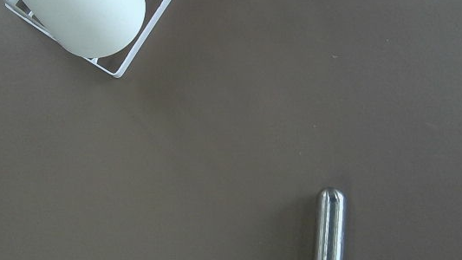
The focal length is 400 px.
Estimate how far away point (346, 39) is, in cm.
37.7
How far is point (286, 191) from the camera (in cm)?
36.0
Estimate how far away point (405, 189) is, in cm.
35.5
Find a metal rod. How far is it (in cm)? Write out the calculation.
Location: (331, 202)
Edges: (317, 247), (342, 249)
Span in the image = √((342 − 317)² + (249 − 247)²) = 25 px
Physical span ≈ 2.1 cm
Distance = focal length × physical span ÷ span in the image = 400 × 2.1 ÷ 25 = 33.6 cm
